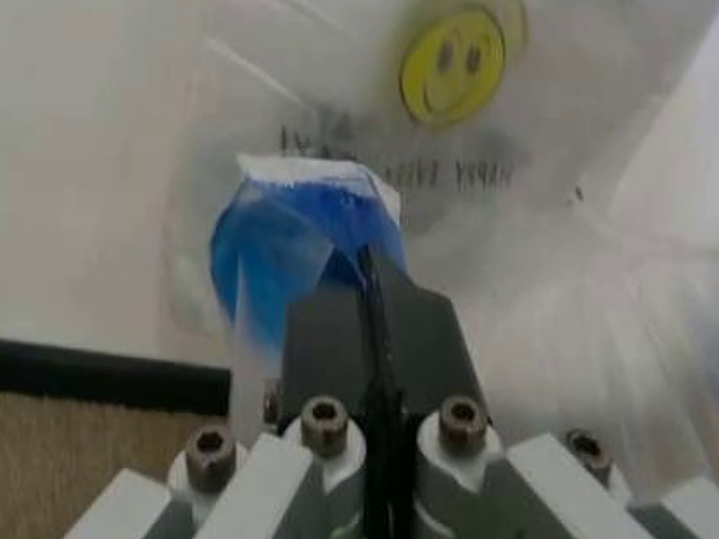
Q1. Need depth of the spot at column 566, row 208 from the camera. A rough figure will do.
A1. Depth: 51 cm.

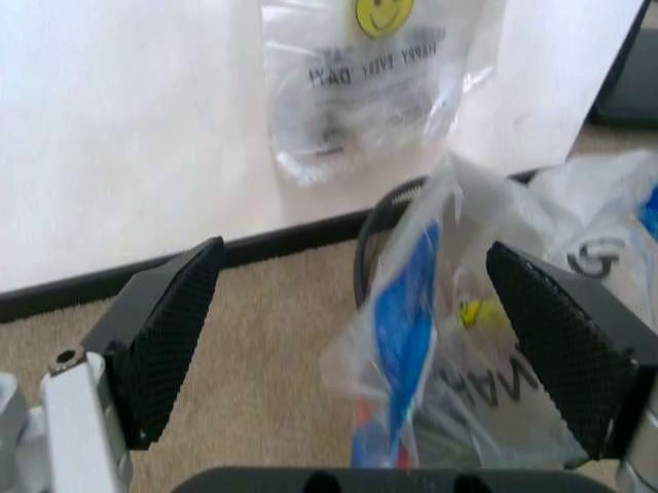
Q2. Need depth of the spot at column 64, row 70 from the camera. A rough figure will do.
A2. Depth: 40 cm.

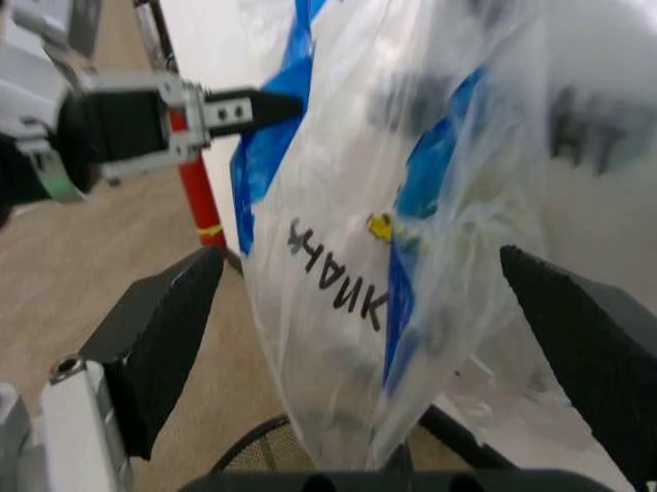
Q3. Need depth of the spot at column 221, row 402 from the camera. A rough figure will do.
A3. Depth: 72 cm.

